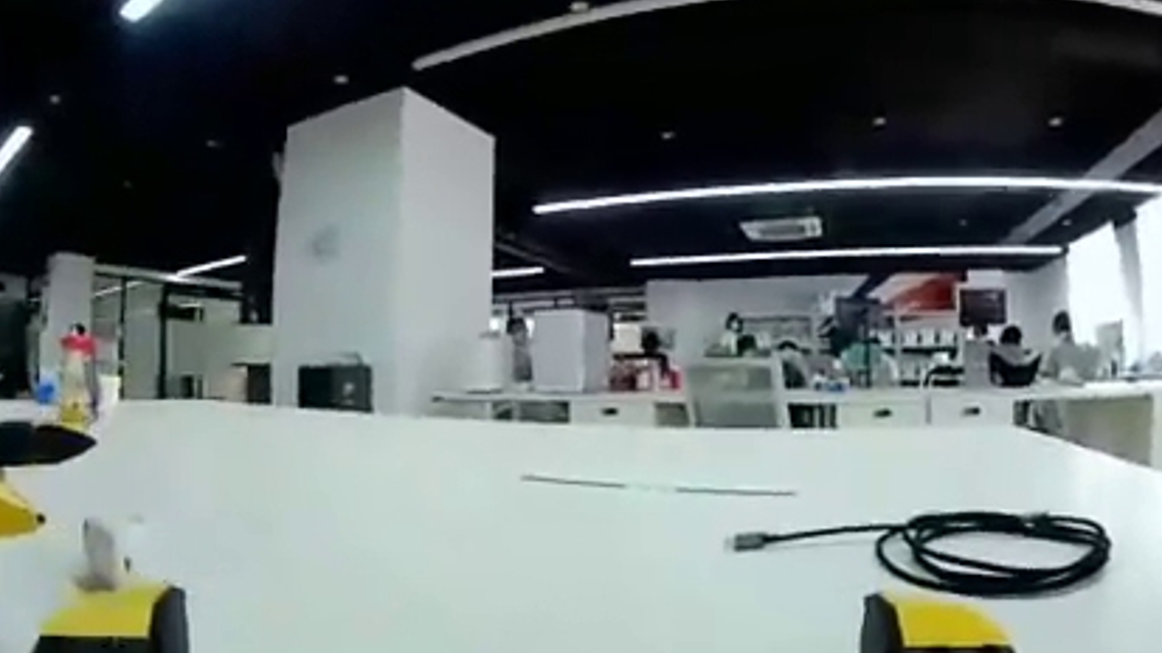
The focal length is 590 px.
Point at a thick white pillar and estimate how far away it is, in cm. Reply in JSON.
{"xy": [386, 206], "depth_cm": 352.4}
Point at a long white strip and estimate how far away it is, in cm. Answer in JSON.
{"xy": [960, 249], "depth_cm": 495.9}
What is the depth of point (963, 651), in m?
0.068
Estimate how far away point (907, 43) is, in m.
2.751
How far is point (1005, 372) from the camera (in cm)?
253.4
